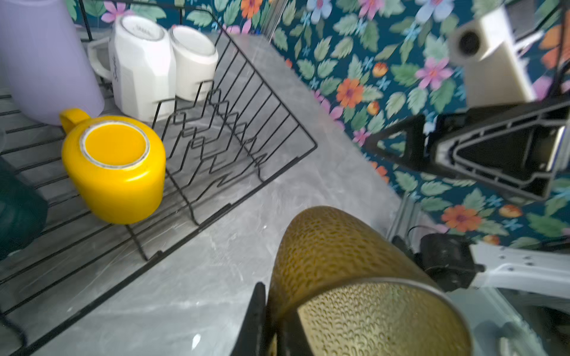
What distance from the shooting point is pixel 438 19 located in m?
0.469

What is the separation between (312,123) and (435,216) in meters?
0.488

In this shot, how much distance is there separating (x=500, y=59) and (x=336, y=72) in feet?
1.756

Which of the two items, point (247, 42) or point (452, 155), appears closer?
point (452, 155)

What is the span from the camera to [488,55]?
17.2 centimetres

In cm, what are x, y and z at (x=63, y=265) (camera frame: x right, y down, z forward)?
(-23.1, 8.8, 21.6)

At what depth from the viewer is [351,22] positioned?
0.574 meters

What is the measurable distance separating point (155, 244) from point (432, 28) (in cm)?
72.0

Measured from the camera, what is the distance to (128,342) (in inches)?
8.48

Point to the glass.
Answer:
(339, 262)

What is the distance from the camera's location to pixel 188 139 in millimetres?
366

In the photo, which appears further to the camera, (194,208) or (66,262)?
(194,208)

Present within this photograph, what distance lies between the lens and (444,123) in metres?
0.223

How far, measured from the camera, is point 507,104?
169mm

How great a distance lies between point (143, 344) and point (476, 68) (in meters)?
0.426

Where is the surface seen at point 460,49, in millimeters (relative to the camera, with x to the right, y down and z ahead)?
(169, -112, 182)

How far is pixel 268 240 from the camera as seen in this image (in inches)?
13.89

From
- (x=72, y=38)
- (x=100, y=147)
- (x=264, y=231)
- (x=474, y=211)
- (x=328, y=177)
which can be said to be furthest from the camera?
(x=474, y=211)
